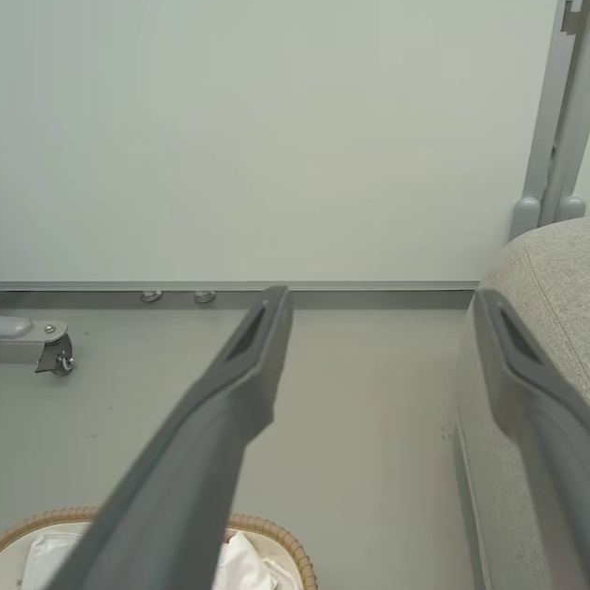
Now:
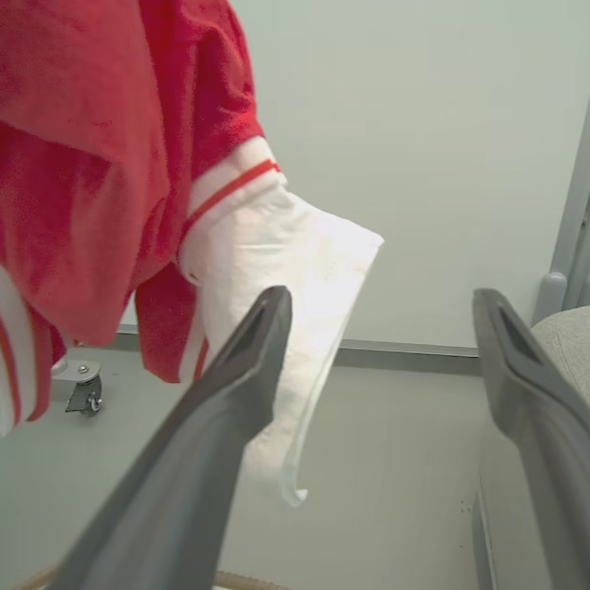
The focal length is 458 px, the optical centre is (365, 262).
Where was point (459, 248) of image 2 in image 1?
[429, 177]
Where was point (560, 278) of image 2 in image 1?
[533, 202]
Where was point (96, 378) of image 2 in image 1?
[64, 337]
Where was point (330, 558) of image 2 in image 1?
[314, 491]
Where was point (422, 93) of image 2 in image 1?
[379, 8]
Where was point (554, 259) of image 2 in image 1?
[525, 186]
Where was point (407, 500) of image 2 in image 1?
[388, 430]
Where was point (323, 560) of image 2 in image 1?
[308, 493]
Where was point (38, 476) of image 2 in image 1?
[14, 438]
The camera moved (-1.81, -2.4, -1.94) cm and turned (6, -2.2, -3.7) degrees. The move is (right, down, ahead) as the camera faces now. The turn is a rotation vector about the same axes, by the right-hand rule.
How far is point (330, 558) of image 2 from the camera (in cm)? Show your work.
In image 1: (314, 491)
Lens distortion: small
With the camera's turn undone = (314, 491) rotated by (-6, 2.2, 3.7) degrees = (312, 550)
Disparity in x = 312 - 330 = -18 px
Pixels from centre = 312 - 365 = -53 px
Depth = (focal length · move right - pixels from centre · move ahead) / disparity = (458 · (-1.81) - (-53) · (-1.94)) / (-18) = (-828.98 - 102.82) / (-18) = -931.8 / (-18) = 51.8 cm
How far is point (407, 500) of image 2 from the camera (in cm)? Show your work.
In image 1: (388, 430)
Lens distortion: small
With the camera's turn undone = (388, 430) rotated by (-6, 2.2, 3.7) degrees = (394, 489)
Disparity in x = 394 - 407 = -13 px
Pixels from centre = 394 - 365 = 29 px
Depth = (focal length · move right - pixels from centre · move ahead) / disparity = (458 · (-1.81) - 29 · (-1.94)) / (-13) = (-828.98 - (-56.26)) / (-13) = -772.72 / (-13) = 59.4 cm
